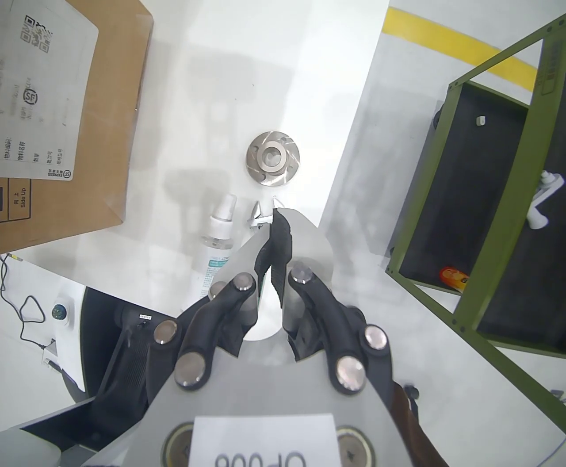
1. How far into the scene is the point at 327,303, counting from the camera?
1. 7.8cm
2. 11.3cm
1.
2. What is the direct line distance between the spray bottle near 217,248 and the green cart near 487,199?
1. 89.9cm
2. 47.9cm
1.
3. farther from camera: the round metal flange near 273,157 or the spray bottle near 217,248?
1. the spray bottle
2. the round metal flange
1.
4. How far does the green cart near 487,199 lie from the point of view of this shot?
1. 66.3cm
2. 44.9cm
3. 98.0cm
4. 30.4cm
1.
